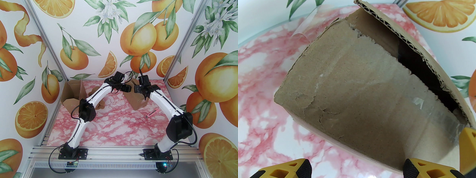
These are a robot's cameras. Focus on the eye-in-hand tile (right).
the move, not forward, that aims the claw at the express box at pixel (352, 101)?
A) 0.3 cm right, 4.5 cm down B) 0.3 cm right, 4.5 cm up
B) 0.3 cm right, 4.5 cm up

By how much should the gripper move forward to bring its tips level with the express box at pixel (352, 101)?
1.0 cm

